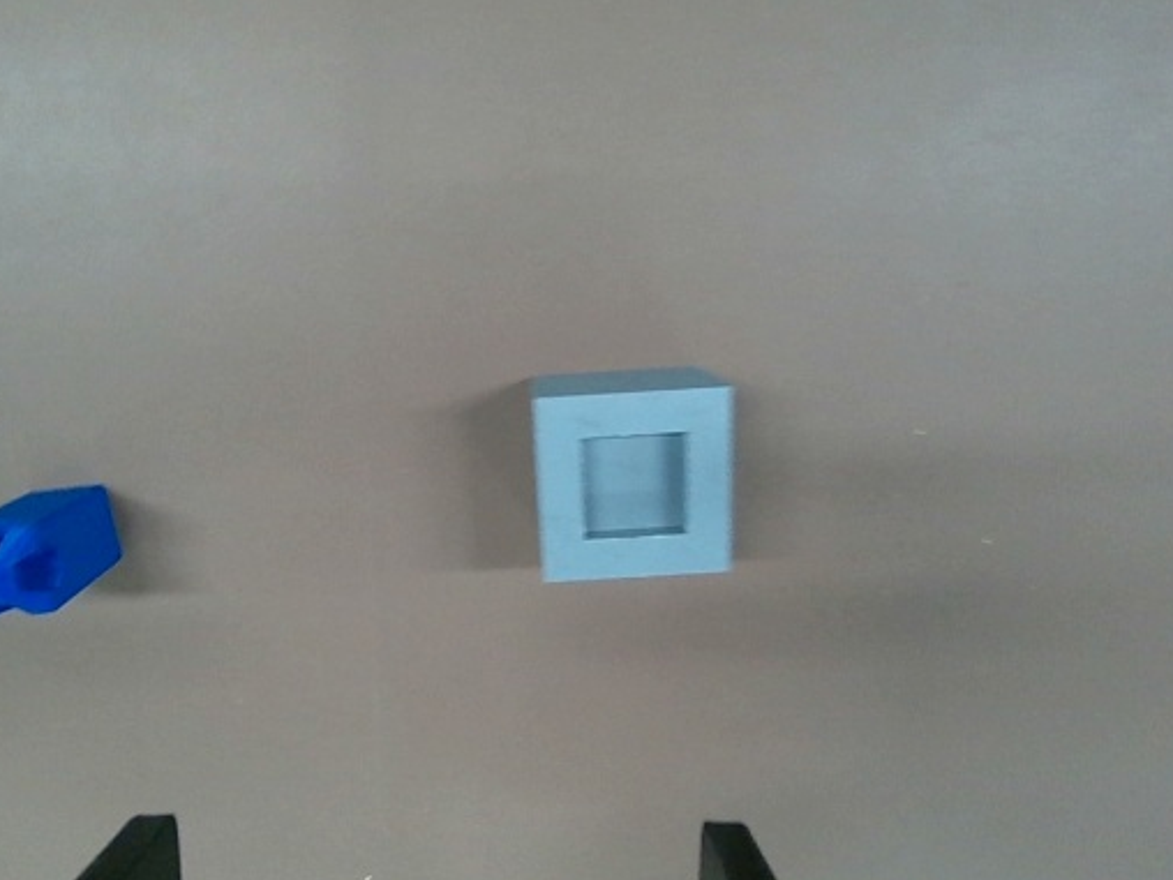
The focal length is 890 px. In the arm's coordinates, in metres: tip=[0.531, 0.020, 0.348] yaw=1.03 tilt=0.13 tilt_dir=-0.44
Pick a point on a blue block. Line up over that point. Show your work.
Blue block: pixel (631, 444)
Going straight down, the gripper lands at: (487, 448)
Error right in the picture ~ 0.070 m
Error up in the picture ~ 0.014 m
Picture right, in the arm's axes = (cos(yaw), sin(yaw)) = (cos(1.03), sin(1.03)) = (0.515, 0.857)
Picture up, in the arm's axes = (-sin(yaw), cos(yaw)) = (-0.857, 0.515)
Move = error right * picture right + error up * picture up = 0.070 * (0.515, 0.857) + 0.014 * (-0.857, 0.515) = (0.024, 0.067) m
New position = tip + move = (0.531, 0.020) + (0.024, 0.067) = (0.555, 0.087) m
Length of the move = sqrt(0.024**2 + 0.067**2) = 0.071 m
Lined up already (within 0.02 m)? 0.071 >= 0.02, so no
